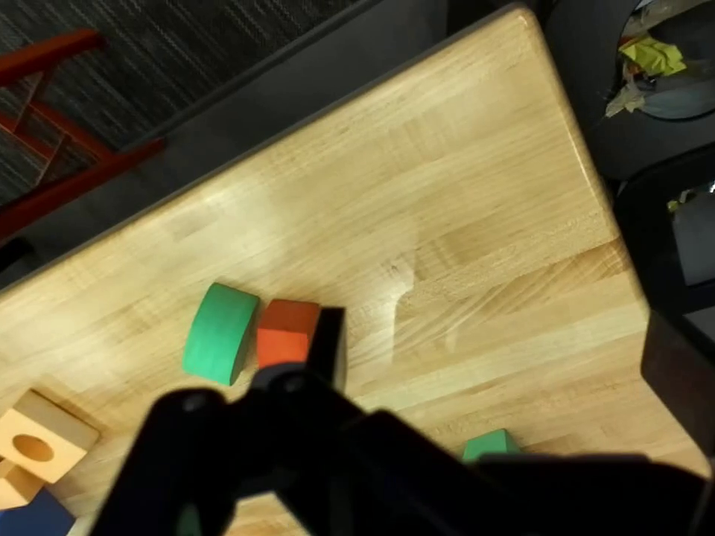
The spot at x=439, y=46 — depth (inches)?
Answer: approximately 13 inches
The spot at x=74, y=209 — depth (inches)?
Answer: approximately 67 inches
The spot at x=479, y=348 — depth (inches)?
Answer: approximately 16 inches
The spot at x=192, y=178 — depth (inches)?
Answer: approximately 61 inches
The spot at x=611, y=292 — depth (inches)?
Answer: approximately 14 inches
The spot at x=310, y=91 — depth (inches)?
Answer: approximately 54 inches
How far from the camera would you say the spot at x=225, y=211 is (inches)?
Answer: approximately 15 inches
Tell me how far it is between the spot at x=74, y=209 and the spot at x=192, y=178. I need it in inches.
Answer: approximately 16 inches
